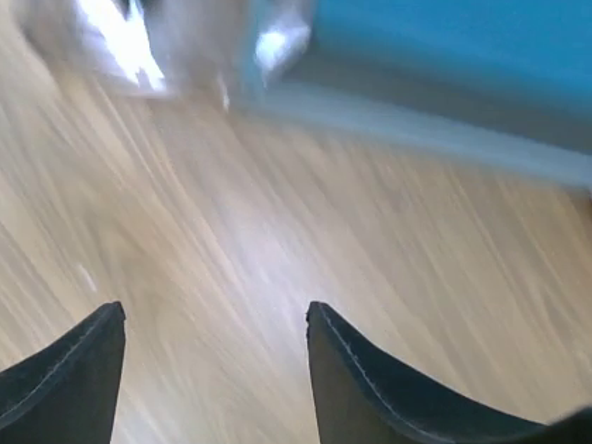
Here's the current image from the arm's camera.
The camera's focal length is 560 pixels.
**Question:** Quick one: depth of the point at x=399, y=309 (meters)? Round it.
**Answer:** Roughly 0.35 m.

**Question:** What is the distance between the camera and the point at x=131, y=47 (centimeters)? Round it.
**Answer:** Roughly 31 cm.

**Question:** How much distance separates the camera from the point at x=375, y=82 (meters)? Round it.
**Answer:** Roughly 0.19 m.

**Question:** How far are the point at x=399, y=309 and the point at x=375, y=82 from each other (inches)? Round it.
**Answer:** Roughly 8 in.

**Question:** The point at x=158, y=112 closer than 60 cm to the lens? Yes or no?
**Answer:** Yes.

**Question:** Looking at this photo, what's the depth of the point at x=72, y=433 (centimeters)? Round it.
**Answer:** Roughly 9 cm.

